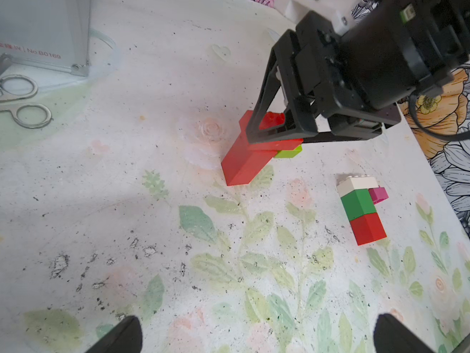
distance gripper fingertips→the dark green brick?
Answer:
0.320 m
